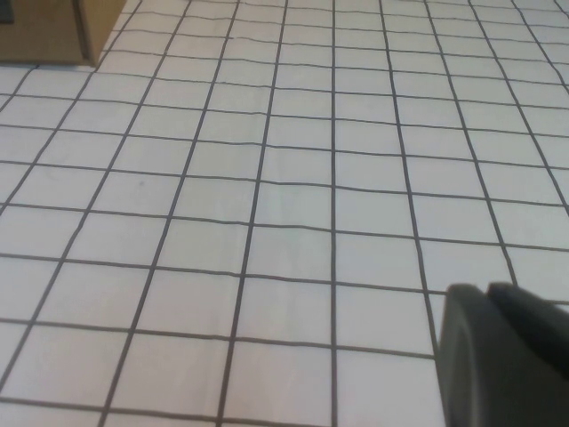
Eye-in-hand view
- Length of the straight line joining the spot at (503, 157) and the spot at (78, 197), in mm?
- 279 millimeters
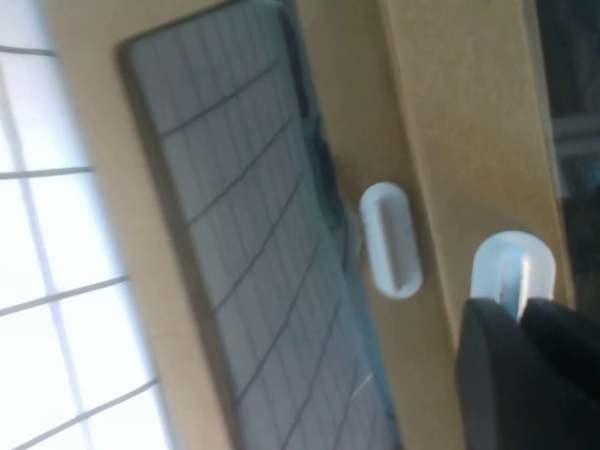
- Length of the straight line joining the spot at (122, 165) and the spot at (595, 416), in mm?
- 198 millimeters
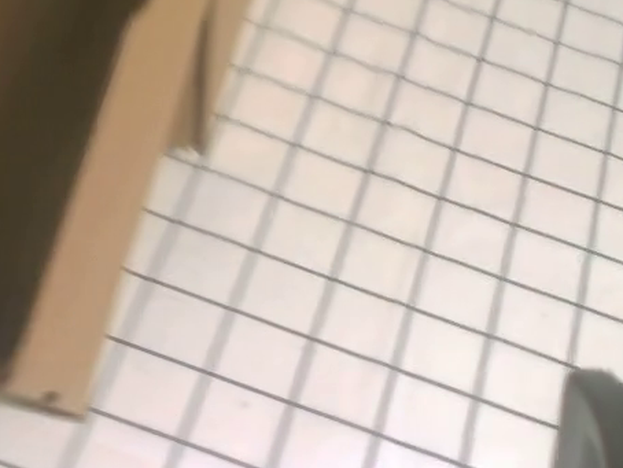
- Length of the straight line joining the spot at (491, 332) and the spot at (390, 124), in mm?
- 156 millimeters
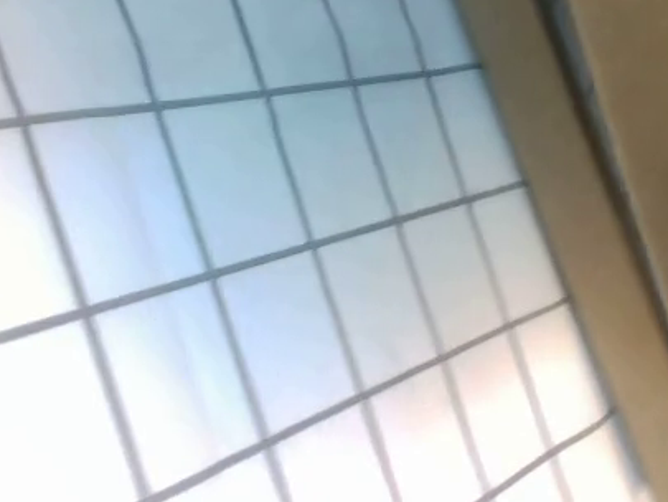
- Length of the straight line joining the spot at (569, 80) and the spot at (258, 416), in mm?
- 167 millimeters
